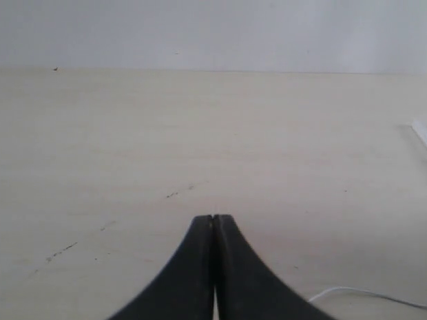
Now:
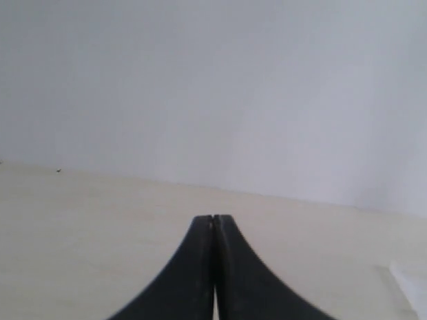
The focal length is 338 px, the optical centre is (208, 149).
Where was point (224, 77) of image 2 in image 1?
out of view
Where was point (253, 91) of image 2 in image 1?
out of view
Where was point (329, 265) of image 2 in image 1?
[347, 129]
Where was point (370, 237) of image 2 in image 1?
[392, 97]
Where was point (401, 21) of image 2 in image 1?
out of view
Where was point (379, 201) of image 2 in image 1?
[402, 59]
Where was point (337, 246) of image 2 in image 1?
[356, 110]
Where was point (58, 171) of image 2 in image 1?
[55, 69]
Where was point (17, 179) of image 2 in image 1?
[15, 83]
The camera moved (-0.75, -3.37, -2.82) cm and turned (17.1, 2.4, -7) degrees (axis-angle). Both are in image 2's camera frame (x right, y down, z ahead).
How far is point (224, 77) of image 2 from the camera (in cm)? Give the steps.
Same point in image 1: out of view, so can't triangulate
Depth by eye ≈ 62.4 cm
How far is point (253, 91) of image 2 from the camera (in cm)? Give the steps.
Same point in image 1: out of view, so can't triangulate
Depth by eye ≈ 63.6 cm
